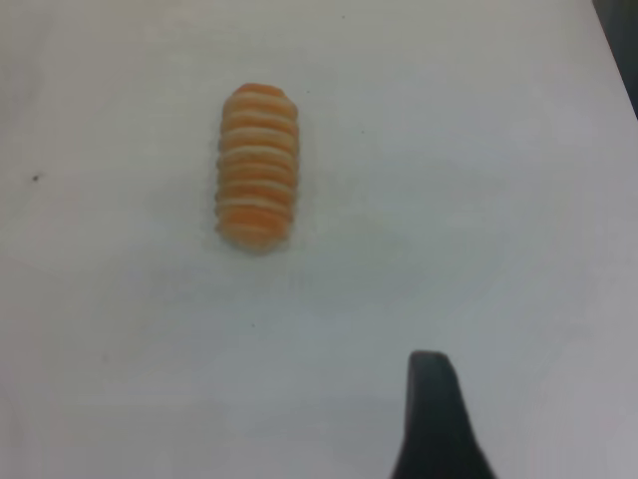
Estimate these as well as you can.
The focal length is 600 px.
Q1. What distance is there between the surface at (413, 277) and the bread located at (256, 165) (cm)? A rough figure will do. Tell me briefly.
A1. About 15 centimeters apart.

Q2. I need to know: is the surface at (222, 198) over 100 centimeters from the camera? Return a boolean.
A2. False

Q3. Can you tell me which is farther away, the surface at (251, 76) or the surface at (496, 383)? Answer in a sentence.
A3. The surface at (251, 76) is further.

